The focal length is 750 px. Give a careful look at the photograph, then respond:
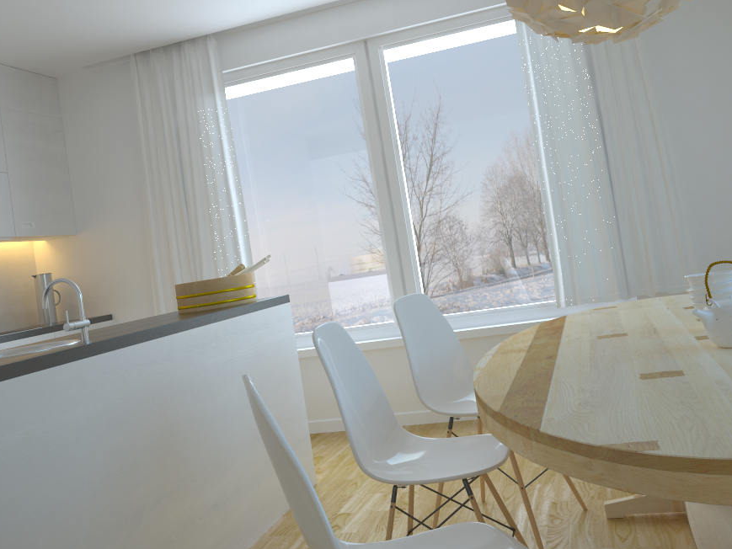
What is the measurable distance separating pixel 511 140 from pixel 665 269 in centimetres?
117

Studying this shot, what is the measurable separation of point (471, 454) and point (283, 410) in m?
1.48

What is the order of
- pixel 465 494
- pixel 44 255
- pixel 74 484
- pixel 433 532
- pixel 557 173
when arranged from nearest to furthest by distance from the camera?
pixel 433 532 → pixel 74 484 → pixel 465 494 → pixel 557 173 → pixel 44 255

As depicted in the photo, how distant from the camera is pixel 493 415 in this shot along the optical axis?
161 centimetres

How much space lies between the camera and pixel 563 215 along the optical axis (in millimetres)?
4335

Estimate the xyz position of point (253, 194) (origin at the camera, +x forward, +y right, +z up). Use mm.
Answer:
(5046, -763, 548)

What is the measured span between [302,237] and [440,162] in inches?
41.0

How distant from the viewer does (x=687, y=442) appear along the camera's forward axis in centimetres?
118

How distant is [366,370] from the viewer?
7.96 ft

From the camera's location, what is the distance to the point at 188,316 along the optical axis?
123 inches

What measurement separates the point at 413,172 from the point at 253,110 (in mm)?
1196

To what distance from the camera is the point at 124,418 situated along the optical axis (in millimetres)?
2424

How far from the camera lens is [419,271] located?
4754 mm

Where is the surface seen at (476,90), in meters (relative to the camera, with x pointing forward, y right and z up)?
(4.57, 0.69, 1.15)

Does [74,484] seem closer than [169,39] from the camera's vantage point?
Yes

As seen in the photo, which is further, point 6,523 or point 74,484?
point 74,484

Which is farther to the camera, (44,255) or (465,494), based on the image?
(44,255)

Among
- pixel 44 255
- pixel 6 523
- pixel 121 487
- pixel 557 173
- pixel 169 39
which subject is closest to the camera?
pixel 6 523

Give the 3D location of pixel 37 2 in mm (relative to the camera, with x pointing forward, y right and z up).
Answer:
(3901, -1770, 1464)

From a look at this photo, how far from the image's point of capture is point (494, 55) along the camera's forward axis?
4517 mm

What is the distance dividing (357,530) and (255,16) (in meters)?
3.16

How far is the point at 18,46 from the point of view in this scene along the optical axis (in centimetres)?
454

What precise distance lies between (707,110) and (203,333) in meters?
3.03
